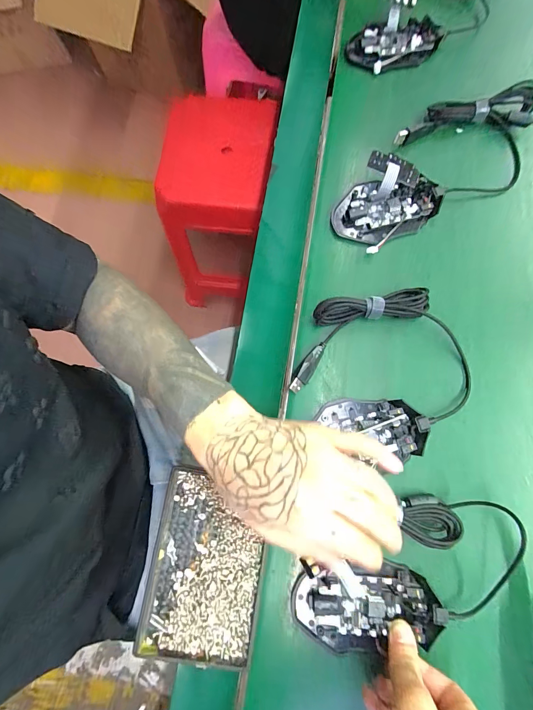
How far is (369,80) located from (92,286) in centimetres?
43.2

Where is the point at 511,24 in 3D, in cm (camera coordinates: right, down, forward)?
(37.4, -50.4, 49.2)

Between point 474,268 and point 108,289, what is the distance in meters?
0.372

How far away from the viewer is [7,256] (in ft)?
0.746

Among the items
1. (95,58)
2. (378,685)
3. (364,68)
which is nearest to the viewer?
(378,685)

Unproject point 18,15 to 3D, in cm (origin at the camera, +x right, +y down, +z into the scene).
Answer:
(-111.2, -152.3, 147.1)

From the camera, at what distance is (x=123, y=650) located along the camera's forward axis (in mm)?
912

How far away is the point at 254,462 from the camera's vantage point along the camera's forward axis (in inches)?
8.59

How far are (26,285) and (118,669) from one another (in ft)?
3.868

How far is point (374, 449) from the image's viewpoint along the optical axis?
0.773 ft

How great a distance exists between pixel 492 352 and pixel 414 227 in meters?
0.156

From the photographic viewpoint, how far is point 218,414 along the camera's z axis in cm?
24.0

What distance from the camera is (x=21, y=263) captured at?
0.239 m

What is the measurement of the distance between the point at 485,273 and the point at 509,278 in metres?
0.024

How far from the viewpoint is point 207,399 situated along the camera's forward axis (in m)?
0.246

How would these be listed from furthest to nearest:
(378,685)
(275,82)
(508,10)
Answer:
(275,82) → (508,10) → (378,685)

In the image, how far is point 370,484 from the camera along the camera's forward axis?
0.221 m

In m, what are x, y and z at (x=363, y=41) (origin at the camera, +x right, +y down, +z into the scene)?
(0.126, -0.408, 0.422)

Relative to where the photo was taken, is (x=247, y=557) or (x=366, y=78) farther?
(x=366, y=78)

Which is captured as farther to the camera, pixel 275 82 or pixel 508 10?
pixel 275 82

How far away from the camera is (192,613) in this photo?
0.253m

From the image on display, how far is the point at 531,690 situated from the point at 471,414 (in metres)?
0.250

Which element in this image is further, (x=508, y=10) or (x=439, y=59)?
(x=508, y=10)
